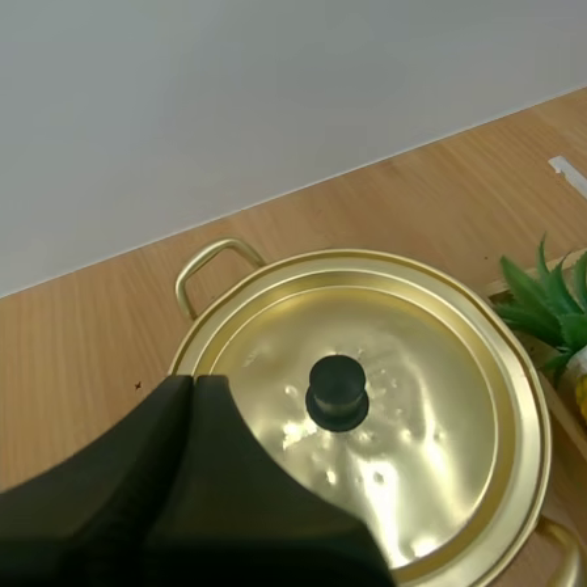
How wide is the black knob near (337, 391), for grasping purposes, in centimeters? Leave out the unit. 2.7
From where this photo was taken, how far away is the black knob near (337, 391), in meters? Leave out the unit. 0.220
